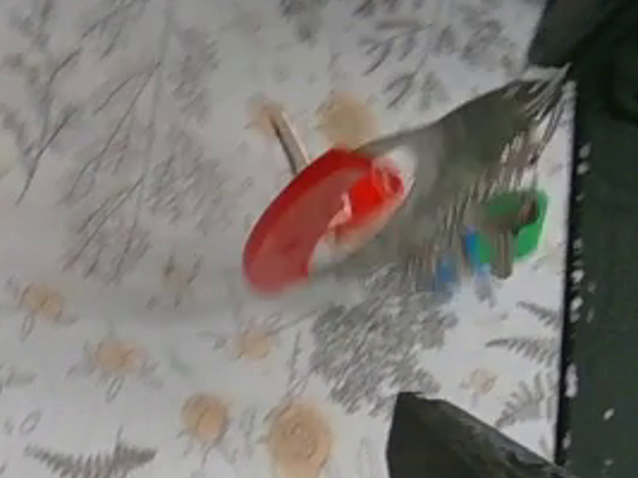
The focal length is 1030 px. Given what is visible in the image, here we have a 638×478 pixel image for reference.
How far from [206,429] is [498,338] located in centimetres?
14.3

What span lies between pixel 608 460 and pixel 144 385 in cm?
20.8

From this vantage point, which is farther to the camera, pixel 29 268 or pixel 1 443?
pixel 29 268

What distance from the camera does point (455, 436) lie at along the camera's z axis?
12.4cm

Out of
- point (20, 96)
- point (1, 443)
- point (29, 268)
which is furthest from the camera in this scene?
point (20, 96)

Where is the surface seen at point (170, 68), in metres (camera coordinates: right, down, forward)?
(-0.066, -0.074, 0.449)

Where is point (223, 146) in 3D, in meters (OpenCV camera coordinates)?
(-0.043, -0.039, 0.445)

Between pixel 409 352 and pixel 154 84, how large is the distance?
0.158 m

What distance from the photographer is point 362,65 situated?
491mm

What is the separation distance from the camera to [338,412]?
421 mm

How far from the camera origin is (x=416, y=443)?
0.137 m

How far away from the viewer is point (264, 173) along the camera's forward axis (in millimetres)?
449

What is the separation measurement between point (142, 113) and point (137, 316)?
0.091 meters

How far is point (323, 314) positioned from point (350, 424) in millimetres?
47

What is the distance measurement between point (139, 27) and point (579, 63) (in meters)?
0.230

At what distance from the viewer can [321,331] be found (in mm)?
431

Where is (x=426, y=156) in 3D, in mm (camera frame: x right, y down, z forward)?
(31, -25, 321)

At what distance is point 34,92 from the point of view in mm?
417

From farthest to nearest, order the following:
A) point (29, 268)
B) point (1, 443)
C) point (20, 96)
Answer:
point (20, 96) > point (29, 268) > point (1, 443)

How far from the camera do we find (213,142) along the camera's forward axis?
443 mm

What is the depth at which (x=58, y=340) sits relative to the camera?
38.3 cm
